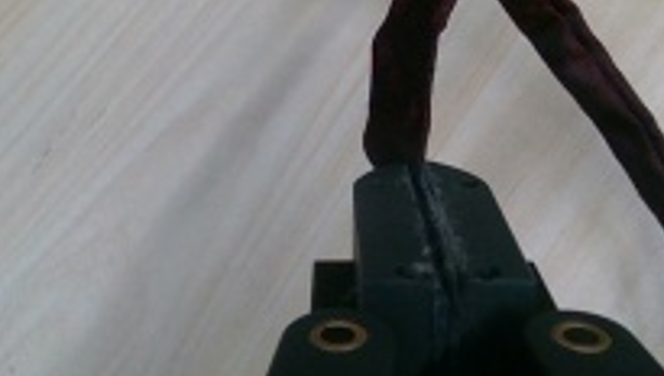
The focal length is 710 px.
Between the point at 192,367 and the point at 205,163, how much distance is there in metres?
0.059

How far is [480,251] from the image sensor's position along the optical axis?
0.087m

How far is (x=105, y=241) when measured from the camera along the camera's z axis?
0.208 meters

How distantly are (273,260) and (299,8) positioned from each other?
0.080m

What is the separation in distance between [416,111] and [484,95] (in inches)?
3.93

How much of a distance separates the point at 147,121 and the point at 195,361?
0.239ft

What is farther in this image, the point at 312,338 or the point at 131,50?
the point at 131,50

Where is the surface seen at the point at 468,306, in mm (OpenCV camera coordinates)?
(16, 14, 81)

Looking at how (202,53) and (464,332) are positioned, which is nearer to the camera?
(464,332)

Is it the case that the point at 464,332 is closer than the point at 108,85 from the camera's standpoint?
Yes

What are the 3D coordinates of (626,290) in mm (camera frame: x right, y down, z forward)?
(86, 30, 203)

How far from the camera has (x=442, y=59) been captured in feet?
0.714

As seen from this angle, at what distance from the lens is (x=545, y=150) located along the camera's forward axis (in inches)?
8.33

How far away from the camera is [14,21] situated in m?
0.222

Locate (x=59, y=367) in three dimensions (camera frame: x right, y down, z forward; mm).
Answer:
(-77, 51, 201)

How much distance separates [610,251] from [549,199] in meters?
0.023

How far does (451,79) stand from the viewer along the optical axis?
0.216 metres

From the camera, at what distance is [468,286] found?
8.1 centimetres

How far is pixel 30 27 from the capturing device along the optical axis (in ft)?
0.727

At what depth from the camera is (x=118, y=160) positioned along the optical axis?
0.698ft

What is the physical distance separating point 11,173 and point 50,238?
0.93 inches
